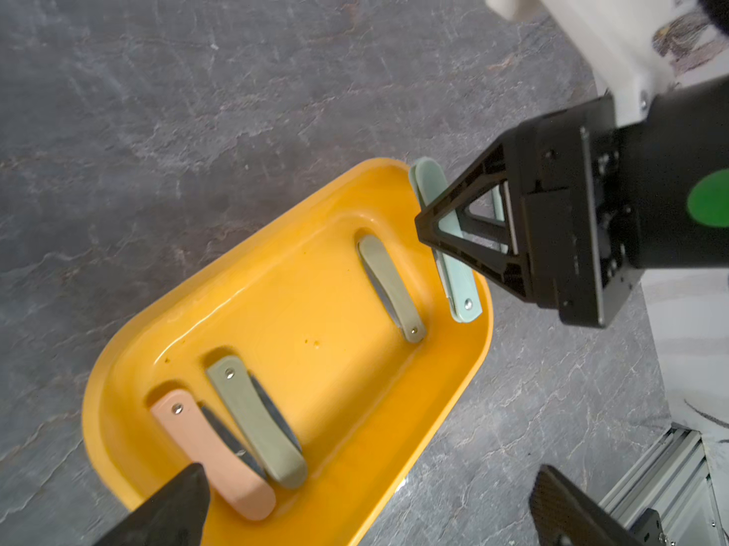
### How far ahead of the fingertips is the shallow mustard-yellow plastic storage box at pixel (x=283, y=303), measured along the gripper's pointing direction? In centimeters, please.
Approx. 16 cm

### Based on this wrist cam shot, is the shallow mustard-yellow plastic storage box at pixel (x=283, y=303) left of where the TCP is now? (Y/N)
Y

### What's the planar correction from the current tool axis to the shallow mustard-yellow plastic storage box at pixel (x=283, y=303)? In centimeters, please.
Left by 6 cm / down by 3 cm

